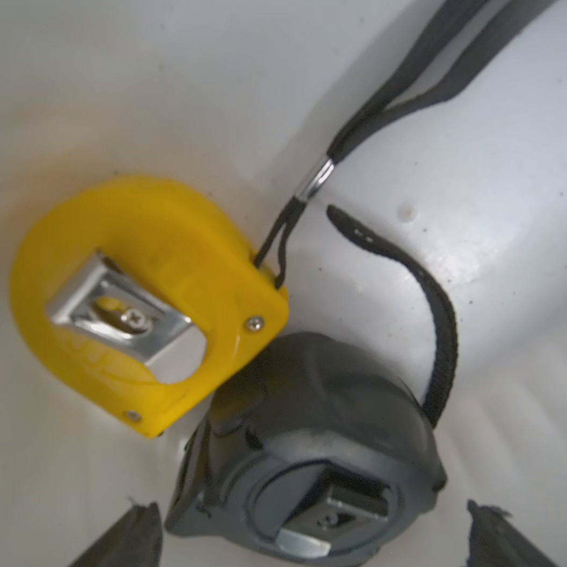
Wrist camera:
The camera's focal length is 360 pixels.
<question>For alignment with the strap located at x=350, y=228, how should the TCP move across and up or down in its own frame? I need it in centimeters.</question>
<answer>1.3 right; 6.4 up</answer>
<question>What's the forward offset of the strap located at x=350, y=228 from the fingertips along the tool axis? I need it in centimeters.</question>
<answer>3.1</answer>
